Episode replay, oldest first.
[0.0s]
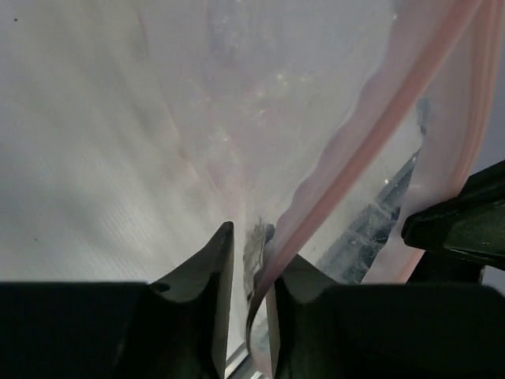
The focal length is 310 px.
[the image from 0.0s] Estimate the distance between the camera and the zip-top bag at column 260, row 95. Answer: 13.0 inches
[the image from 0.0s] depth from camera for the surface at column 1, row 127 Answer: 8.0 inches
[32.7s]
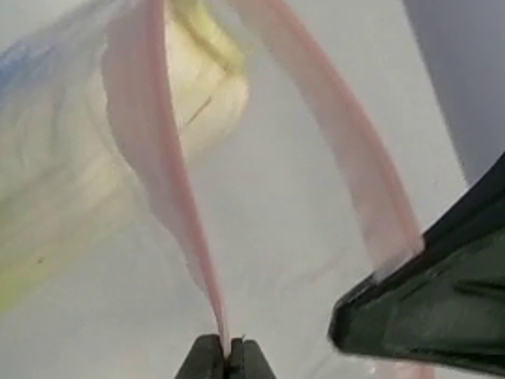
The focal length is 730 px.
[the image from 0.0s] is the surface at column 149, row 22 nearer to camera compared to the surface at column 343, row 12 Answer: yes
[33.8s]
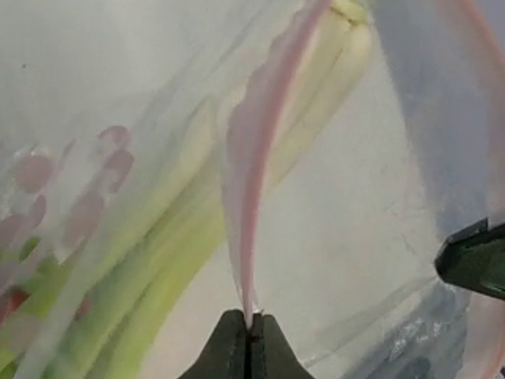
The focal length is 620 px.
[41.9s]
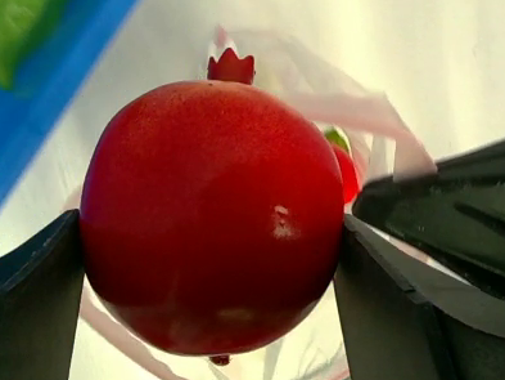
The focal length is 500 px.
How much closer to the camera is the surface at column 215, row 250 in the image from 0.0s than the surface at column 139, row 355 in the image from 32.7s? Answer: 16.0 inches
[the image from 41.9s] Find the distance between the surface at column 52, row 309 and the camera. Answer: 4.2 inches
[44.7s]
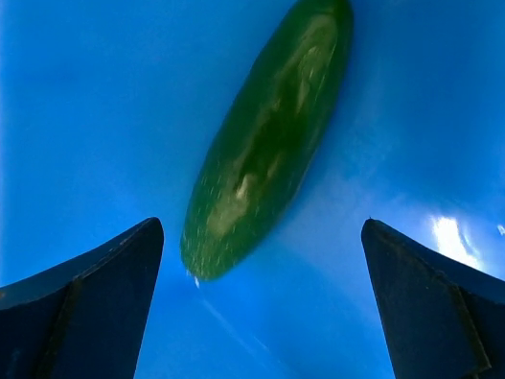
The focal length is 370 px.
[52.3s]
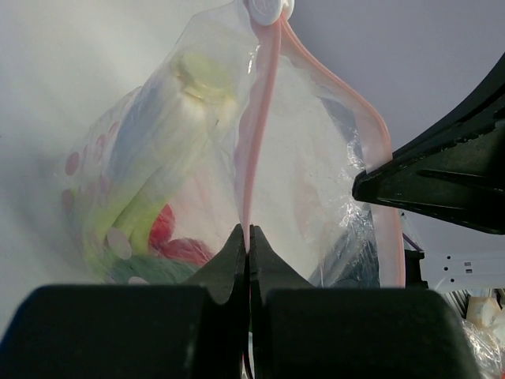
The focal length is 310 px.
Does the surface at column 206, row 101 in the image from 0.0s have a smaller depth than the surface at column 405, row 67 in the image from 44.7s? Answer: no
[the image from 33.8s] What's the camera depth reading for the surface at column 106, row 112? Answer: 18.0 inches
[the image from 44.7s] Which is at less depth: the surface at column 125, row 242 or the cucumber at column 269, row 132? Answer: the surface at column 125, row 242
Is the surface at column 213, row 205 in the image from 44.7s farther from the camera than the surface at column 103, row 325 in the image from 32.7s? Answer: no
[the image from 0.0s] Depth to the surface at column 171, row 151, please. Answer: 10.8 inches
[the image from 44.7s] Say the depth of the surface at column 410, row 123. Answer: 6.1 inches
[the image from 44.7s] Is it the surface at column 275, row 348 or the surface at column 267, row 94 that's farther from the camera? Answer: the surface at column 275, row 348
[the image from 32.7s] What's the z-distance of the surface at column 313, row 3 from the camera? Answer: 30.6 inches
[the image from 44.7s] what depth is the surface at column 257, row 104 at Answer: 6.5 inches
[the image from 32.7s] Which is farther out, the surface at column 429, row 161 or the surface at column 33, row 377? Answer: the surface at column 429, row 161
